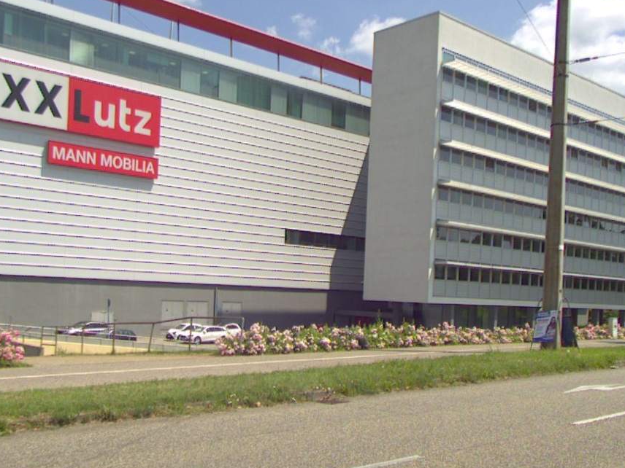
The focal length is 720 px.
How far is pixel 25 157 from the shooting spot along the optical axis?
184 feet

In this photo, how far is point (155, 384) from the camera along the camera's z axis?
10.1m

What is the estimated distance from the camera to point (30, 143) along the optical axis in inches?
2225

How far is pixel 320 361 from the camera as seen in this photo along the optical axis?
15012 millimetres

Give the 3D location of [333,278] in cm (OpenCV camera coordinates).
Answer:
(222, 467, 8018)

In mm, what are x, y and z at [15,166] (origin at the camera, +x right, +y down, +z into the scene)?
(-23326, -5151, 55567)

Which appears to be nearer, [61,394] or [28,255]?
[61,394]

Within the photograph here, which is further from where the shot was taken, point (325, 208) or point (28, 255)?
point (325, 208)

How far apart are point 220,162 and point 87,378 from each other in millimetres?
59797

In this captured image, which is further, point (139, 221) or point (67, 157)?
point (139, 221)

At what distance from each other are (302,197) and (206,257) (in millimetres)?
14108

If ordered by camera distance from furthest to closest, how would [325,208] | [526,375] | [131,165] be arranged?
[325,208] > [131,165] > [526,375]

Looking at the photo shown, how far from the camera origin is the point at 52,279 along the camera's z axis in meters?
57.5

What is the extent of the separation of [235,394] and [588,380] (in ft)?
25.4

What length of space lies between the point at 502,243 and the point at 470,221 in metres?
8.06

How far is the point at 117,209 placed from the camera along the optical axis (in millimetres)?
61750

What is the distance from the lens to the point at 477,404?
34.7ft

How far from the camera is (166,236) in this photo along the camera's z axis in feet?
214

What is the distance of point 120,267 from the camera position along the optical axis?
203 feet

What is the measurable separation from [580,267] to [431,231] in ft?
87.5

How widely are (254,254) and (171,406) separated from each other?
63469 millimetres

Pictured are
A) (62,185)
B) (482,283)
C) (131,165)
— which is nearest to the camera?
(62,185)

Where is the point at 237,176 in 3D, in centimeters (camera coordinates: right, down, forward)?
(-737, -542, 7123)
